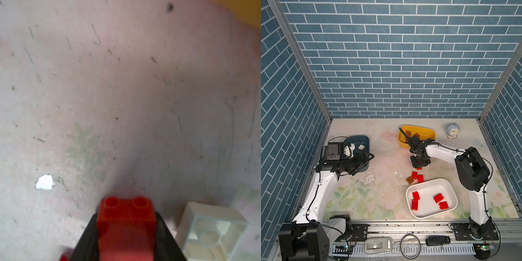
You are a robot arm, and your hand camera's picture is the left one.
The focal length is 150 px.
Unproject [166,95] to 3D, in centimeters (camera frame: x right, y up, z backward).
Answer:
(1.9, 1.7, -7.7)

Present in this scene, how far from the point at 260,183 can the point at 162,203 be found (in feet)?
0.20

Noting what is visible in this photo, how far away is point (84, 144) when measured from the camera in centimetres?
8.1

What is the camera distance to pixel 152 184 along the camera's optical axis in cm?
9.0

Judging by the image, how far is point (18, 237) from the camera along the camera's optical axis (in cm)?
9.5

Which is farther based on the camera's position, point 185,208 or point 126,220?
point 185,208

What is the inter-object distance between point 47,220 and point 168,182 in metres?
0.08

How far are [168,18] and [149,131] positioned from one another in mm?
50

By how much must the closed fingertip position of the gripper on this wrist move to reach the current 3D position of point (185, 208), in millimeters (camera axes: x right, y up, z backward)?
(40, 6, -2)

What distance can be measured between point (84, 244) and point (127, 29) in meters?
0.10

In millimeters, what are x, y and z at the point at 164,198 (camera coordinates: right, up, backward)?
(21, -40, -93)

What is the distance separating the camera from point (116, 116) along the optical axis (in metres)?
0.08

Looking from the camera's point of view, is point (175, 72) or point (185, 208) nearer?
point (175, 72)

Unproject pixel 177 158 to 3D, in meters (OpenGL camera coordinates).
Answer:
(0.027, -0.015, -0.087)

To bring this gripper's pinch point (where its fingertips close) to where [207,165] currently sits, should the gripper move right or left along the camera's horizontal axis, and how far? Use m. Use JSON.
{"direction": "right", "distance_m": 0.050}

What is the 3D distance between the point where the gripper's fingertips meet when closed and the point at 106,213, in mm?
22

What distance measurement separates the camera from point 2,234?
0.09 meters

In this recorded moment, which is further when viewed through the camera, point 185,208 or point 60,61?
point 185,208

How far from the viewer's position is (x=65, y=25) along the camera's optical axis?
67 millimetres

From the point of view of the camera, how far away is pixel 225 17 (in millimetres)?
70

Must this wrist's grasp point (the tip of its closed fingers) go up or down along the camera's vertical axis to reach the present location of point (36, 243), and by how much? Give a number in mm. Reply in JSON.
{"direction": "down", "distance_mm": 21}

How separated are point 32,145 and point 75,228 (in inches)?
2.30

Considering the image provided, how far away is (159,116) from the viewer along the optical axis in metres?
0.08

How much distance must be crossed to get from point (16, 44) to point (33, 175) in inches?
2.59

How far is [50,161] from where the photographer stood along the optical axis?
0.271 feet
